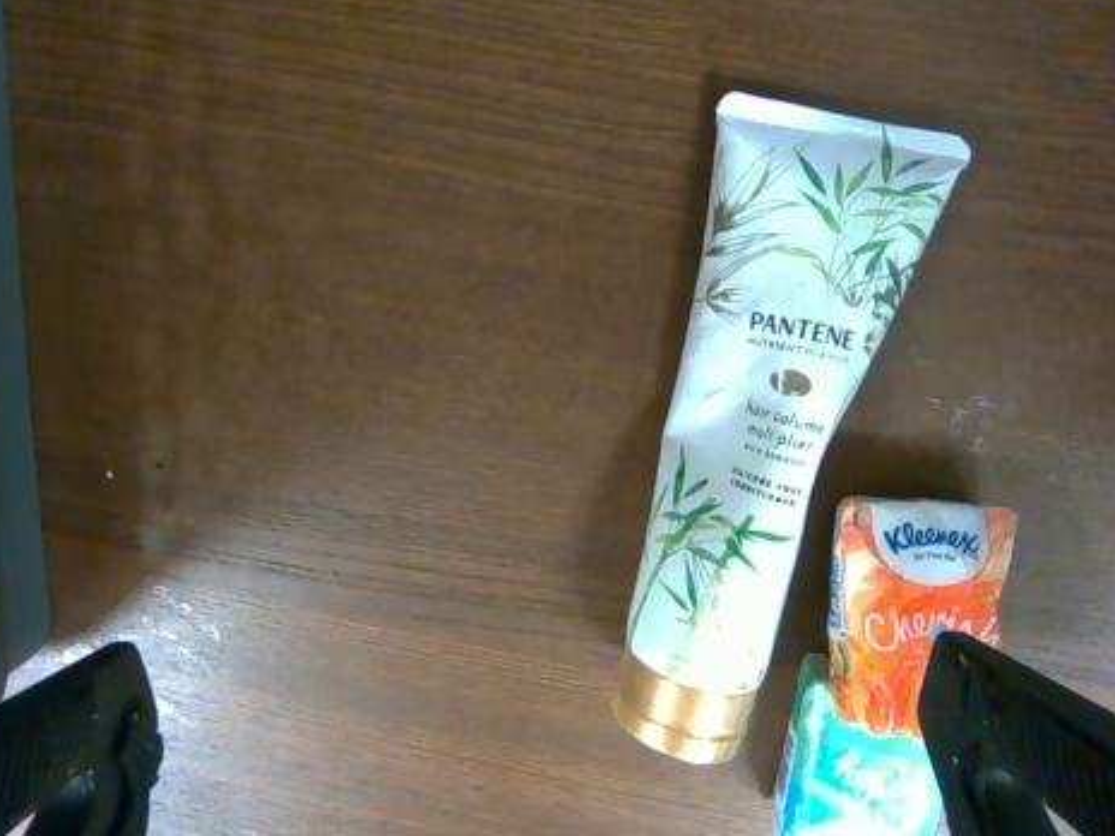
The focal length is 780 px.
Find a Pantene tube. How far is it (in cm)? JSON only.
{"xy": [832, 183], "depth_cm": 23.4}
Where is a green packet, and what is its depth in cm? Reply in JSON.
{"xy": [859, 779], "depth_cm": 27.3}
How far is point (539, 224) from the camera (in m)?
0.269
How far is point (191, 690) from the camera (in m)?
0.338
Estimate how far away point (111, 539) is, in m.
0.323
